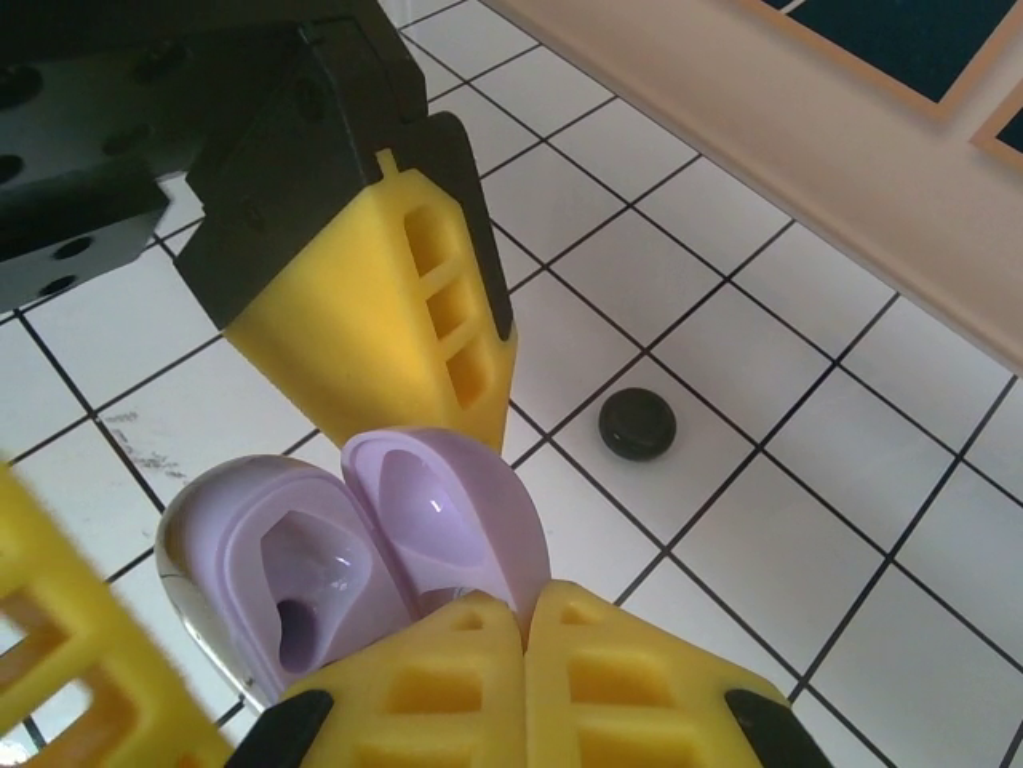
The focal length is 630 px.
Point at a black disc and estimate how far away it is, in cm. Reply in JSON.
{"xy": [638, 424], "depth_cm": 39.6}
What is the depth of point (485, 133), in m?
0.543
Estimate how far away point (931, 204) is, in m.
0.471
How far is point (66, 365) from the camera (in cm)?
40.0
